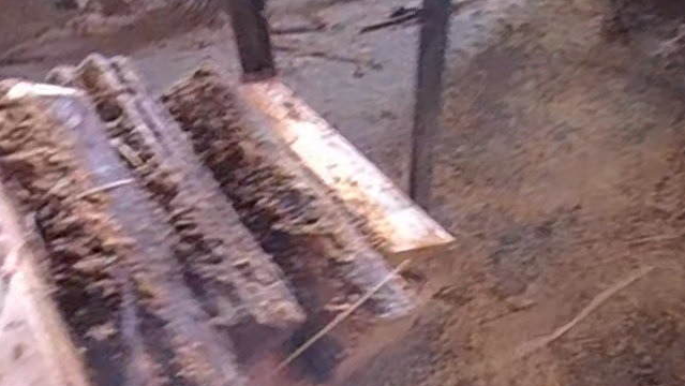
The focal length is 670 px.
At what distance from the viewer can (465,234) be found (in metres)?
1.612

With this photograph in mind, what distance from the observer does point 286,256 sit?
0.850 meters

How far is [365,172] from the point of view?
108.6 cm

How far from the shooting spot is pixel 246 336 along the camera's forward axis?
2.391 ft

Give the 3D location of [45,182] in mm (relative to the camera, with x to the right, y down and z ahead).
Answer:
(-328, -12, 743)

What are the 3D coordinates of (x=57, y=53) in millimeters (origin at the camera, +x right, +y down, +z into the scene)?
(-865, -425, 2022)

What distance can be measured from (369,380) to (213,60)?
103.6cm

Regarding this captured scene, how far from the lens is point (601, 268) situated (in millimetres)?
1580

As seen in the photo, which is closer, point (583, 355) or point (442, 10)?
point (442, 10)

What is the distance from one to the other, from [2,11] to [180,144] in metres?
1.525

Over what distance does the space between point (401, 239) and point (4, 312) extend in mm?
539

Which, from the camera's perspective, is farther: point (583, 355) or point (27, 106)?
point (583, 355)

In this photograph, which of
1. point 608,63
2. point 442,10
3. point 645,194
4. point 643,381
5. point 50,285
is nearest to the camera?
point 50,285

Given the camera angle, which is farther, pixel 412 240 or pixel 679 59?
pixel 679 59

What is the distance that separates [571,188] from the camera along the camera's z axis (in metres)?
1.741

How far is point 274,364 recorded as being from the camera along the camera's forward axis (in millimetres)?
789

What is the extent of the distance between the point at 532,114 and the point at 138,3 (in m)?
1.249

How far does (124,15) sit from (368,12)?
761mm

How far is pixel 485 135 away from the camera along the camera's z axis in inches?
71.32

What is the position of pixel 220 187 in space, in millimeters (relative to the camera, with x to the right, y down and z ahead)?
(-157, -8, 865)

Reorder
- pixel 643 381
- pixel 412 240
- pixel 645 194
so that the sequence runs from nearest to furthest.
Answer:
pixel 412 240 < pixel 643 381 < pixel 645 194

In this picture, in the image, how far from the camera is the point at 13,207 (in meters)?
0.715

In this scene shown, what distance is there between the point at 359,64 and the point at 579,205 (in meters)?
0.727
